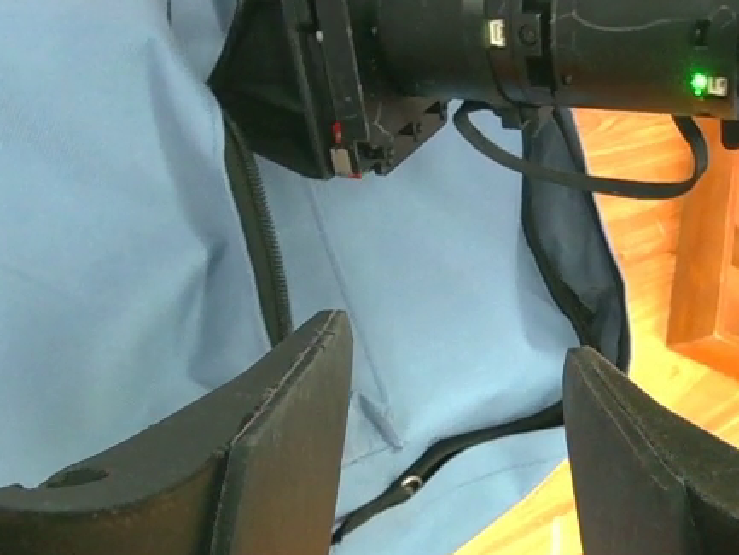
The surface at <5, 414> lies at a distance from the surface at <357, 65> of about 149 millimeters.
The image puts the surface at <176, 41> at a depth of 284 millimeters.
Relative to the camera, the surface at <357, 65> sits at a depth of 214 millimeters.
The 3D distance between the surface at <697, 279> and the surface at <289, 315> comes to 341 millimeters.
The surface at <494, 398> has a depth from the camera of 321 millimeters.
As for the surface at <289, 315> and the surface at <697, 279>, the farther away is the surface at <697, 279>.
The estimated distance from the surface at <477, 21> to the surface at <494, 398> is 178 millimeters.
